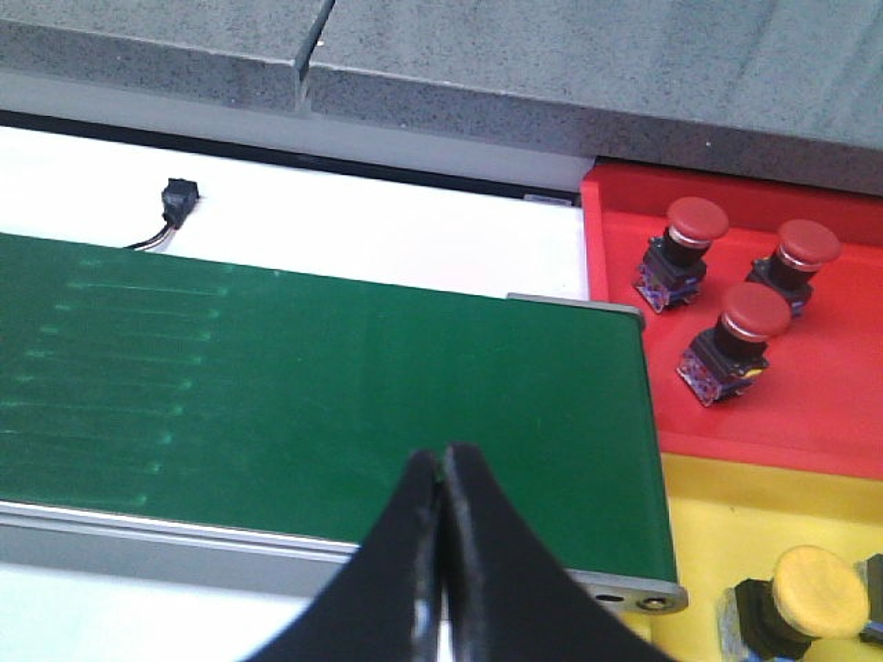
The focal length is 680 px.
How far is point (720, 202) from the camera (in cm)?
52.4
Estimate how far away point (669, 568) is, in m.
0.29
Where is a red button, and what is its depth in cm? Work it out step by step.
Position in the image: (807, 240)
Endpoints: (781, 242), (839, 242)
Size in the image = 839 - 781 = 58 px
Physical size ≈ 3.5 cm
Distance = focal length · physical size / size in the image = 680 · 3.5 / 58 = 41.0 cm
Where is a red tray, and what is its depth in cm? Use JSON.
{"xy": [810, 414], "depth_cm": 42.8}
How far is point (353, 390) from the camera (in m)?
0.33
